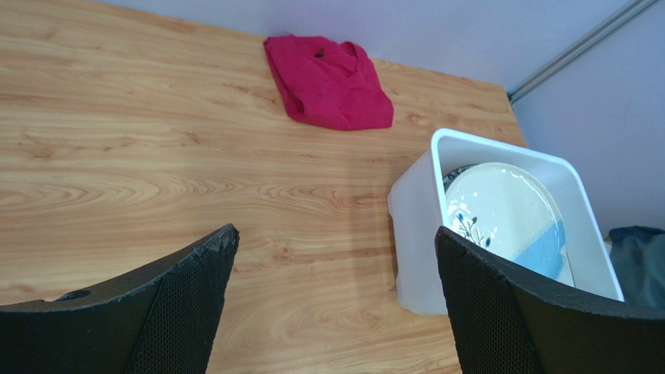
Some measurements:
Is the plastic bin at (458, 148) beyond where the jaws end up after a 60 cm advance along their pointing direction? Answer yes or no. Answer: No
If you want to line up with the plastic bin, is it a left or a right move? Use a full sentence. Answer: The plastic bin is positioned to the gripper's right.
